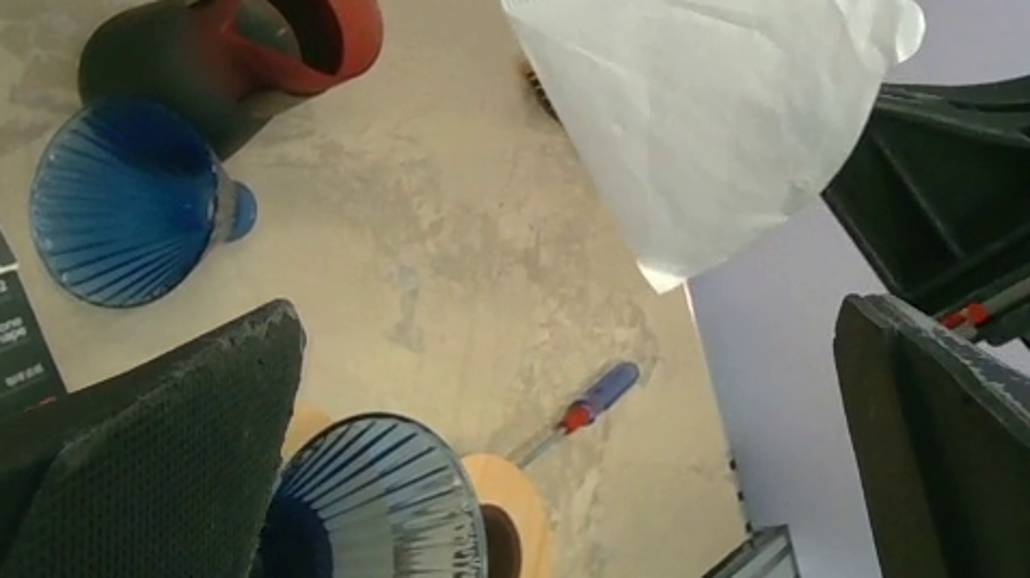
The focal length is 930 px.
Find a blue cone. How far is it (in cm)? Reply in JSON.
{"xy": [139, 203], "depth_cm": 45.0}
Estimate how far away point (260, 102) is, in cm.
43.6
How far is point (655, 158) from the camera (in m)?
0.290
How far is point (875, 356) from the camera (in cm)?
12.8
